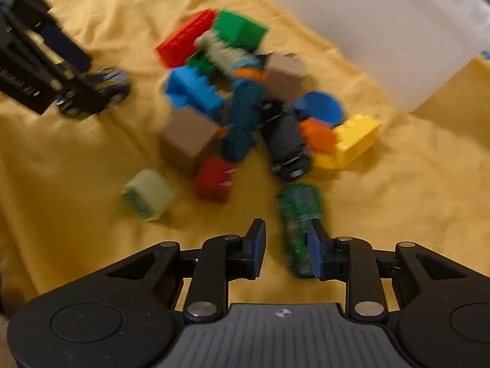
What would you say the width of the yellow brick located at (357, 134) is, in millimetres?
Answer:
about 27 millimetres
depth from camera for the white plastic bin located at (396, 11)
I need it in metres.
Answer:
about 0.223 metres
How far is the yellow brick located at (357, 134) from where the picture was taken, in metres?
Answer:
about 0.209 metres
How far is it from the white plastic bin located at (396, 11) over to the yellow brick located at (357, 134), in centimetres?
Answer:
about 12.6 centimetres
